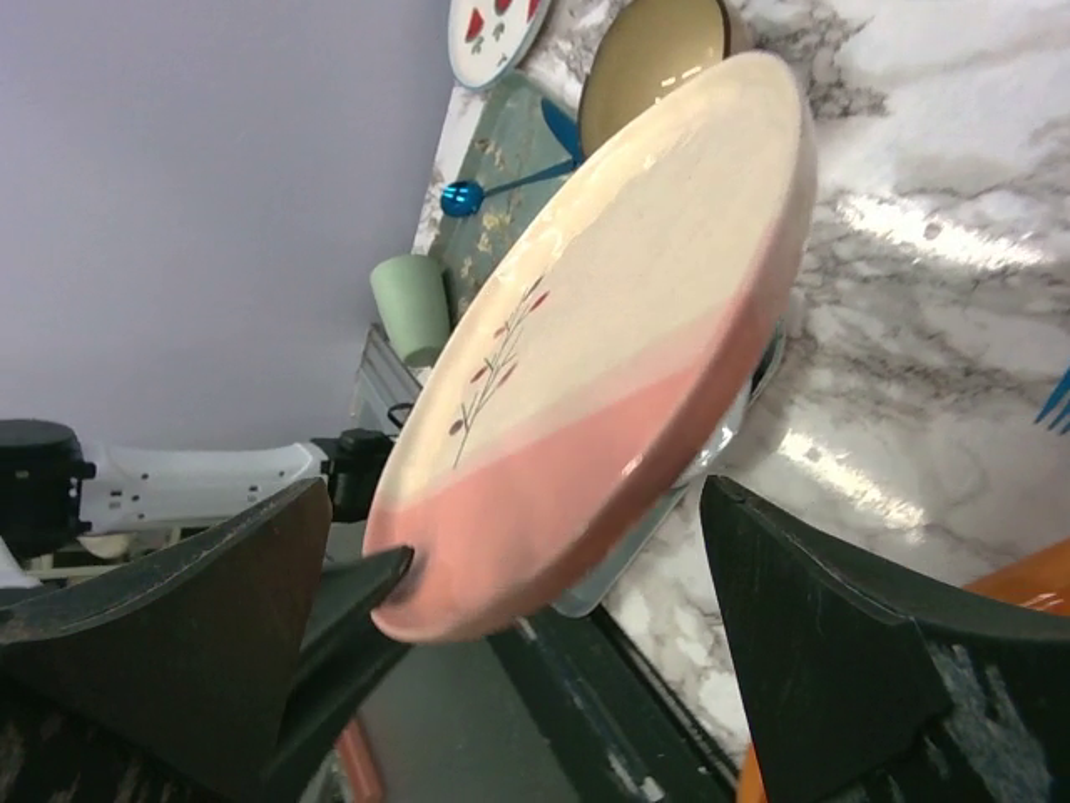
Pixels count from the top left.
Query: The direction from the cream-and-pink plate at <504, 467> to the pale green cup at <407, 283> in the image: down or up?
Result: up
Query: Estimate the width of the pale green cup at <407, 283>: is it above 20 cm? (Y/N)
Result: N
Query: If the cream-and-pink plate at <504, 467> were pushed to the pale green cup at <407, 283>, would it move closer to the viewer or farther from the viewer?
Result: farther
